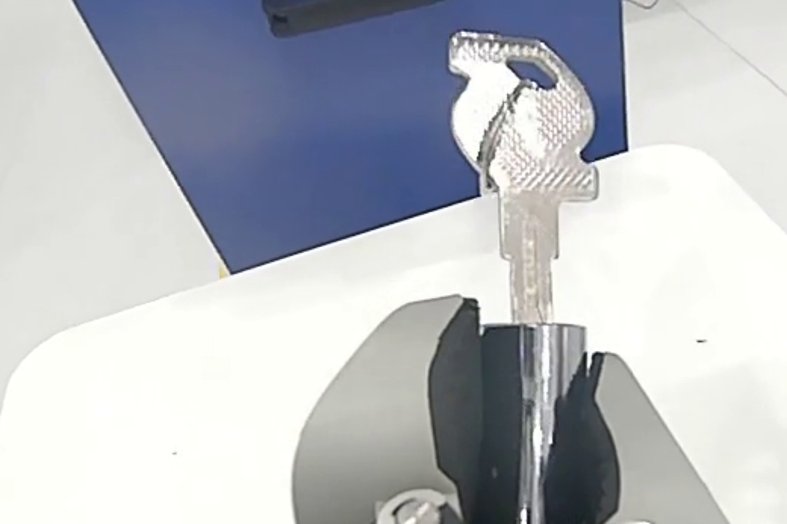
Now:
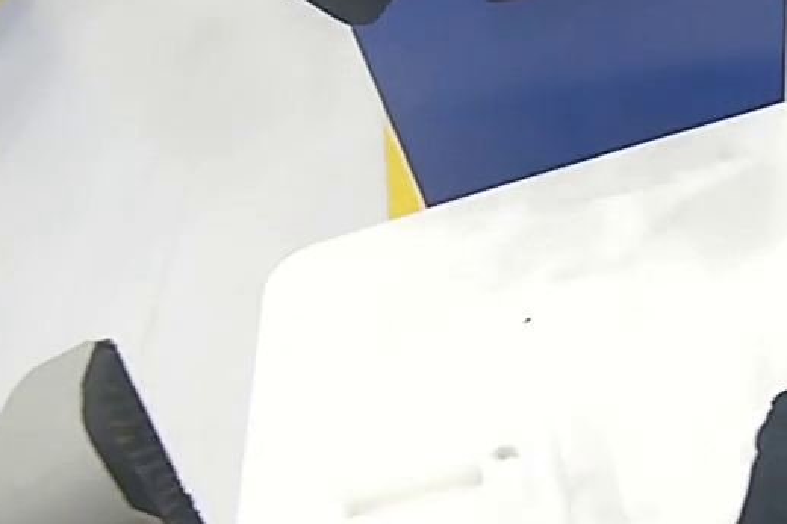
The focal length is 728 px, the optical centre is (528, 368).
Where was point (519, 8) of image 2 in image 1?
[312, 44]
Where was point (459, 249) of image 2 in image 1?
[247, 324]
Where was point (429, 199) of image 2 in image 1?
[231, 265]
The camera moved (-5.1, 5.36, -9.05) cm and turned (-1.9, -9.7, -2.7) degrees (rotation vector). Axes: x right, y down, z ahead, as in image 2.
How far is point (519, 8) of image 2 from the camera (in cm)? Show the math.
Same point in image 1: (312, 44)
Lens distortion: small
Without the rotation = (312, 44) rotated by (1.9, 9.7, 2.7) degrees = (454, 19)
Shift in x = 454 - 519 = -65 px
Pixels from centre = 454 - 528 = -74 px
Depth = (focal length * move right - pixels from centre * move ahead) / shift = (728 * (-5.1) - (-74) * (-9.05)) / (-65) = (-3712.8 - 669.7) / (-65) = -4382.5 / (-65) = 67.4 cm
